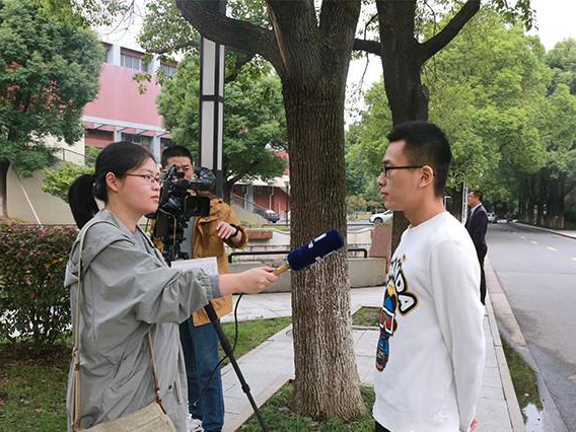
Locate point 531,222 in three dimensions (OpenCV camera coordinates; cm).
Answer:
(2472, 67, 4869)

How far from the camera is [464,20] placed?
20.8 ft

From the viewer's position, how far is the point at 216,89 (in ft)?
15.6

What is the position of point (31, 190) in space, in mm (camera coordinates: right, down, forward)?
(-14256, -1439, 26566)

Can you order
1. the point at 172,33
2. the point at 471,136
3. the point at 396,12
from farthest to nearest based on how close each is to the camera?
the point at 471,136, the point at 172,33, the point at 396,12

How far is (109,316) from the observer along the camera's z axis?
176cm

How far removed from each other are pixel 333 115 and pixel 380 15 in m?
3.63

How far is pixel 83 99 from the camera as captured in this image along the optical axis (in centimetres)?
2559

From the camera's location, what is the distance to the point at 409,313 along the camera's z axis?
184 cm

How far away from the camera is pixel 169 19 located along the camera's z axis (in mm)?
8339

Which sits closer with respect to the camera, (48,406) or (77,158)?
(48,406)

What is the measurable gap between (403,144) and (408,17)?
5.10 meters

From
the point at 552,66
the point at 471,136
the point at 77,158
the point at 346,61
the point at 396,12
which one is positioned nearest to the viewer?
the point at 346,61

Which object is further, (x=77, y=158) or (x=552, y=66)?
(x=552, y=66)

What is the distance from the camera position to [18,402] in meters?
4.14

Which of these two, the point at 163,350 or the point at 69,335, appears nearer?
the point at 163,350

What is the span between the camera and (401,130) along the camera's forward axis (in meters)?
2.05

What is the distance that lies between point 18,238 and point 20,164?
2194 cm

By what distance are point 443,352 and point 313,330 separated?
1929 millimetres

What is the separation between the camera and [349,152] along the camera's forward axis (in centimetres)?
3981

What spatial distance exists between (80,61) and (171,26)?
19.9m

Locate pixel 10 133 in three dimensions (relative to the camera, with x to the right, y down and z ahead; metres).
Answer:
(-13.82, -4.12, 23.77)

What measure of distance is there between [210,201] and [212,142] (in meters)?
1.54
